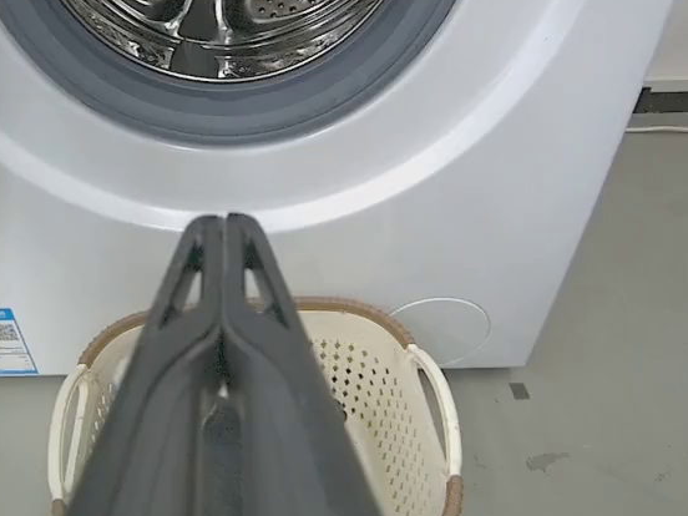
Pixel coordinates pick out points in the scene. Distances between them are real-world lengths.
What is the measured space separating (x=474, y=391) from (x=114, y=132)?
47.4cm

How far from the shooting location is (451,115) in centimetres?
48.0

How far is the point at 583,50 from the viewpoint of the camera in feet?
1.431

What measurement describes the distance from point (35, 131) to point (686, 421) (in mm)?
698

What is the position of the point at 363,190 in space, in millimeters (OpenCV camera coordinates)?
(15, -56, 513)

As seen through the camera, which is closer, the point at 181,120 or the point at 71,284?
the point at 181,120

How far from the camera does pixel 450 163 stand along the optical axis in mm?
490

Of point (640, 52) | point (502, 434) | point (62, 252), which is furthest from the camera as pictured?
point (502, 434)

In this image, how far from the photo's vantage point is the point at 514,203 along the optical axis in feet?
1.729

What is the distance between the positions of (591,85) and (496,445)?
1.229 feet

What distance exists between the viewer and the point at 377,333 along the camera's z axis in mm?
577

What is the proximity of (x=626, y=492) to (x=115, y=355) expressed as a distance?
19.57 inches

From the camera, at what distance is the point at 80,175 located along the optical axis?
47.6cm

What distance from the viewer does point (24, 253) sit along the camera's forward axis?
0.506 metres

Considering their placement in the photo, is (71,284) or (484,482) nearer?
(71,284)

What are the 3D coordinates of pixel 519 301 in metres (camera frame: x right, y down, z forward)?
(0.162, 0.040, 0.618)

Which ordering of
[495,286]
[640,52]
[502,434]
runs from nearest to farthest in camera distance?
[640,52] < [495,286] < [502,434]

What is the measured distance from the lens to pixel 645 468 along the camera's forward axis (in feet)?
2.168

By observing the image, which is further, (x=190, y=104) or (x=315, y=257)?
(x=315, y=257)

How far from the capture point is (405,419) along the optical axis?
1.825ft

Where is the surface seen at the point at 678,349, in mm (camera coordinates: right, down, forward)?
(376, 102, 771)

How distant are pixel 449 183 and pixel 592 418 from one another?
34.2 centimetres

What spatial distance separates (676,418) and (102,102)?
65.3 cm
